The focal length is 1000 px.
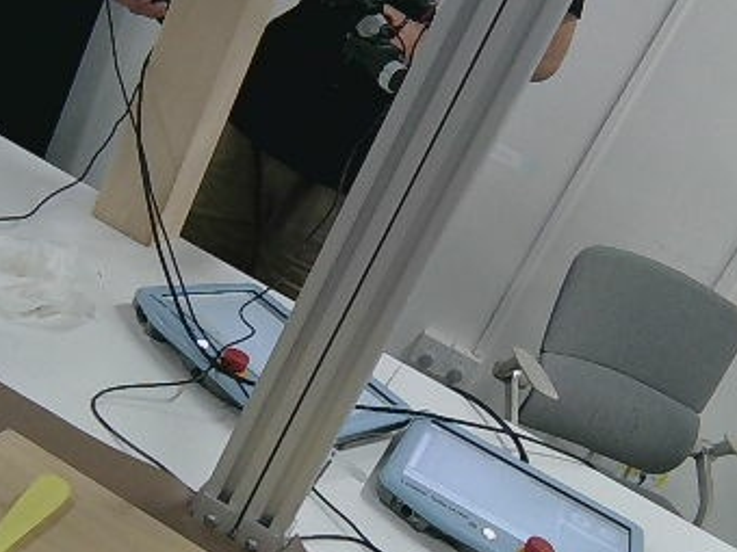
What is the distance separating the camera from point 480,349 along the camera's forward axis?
8.689 feet

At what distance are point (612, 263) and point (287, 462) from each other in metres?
1.56

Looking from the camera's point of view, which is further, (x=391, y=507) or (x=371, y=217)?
(x=391, y=507)

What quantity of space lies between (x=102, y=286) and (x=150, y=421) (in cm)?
26.7

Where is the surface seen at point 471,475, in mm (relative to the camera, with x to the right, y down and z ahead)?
(113, 220, 1095)

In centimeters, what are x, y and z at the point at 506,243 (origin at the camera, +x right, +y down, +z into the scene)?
(34.7, -8.1, 255.7)

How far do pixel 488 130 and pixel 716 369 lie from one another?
1782mm

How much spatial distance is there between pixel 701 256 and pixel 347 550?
1779 mm

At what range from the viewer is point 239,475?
0.65 metres

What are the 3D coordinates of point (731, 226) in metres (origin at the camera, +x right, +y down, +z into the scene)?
(0.862, -0.117, 2.421)

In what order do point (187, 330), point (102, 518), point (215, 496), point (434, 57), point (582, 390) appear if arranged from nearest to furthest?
point (434, 57), point (102, 518), point (215, 496), point (187, 330), point (582, 390)

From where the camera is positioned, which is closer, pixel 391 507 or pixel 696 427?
pixel 391 507

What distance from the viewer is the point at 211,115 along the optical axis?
1323 mm

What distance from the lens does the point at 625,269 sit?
2.10 m

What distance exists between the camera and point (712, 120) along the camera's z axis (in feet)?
7.79

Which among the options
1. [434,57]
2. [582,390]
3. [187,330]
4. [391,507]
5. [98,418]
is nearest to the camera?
[434,57]

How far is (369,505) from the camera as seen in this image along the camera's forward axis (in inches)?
39.32

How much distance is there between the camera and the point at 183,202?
4.546 ft

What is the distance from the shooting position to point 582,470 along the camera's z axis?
1303mm

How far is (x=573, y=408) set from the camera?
2099mm

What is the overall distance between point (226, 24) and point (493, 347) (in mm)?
1553

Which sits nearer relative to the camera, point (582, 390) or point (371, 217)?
point (371, 217)

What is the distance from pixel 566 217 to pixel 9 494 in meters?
2.06
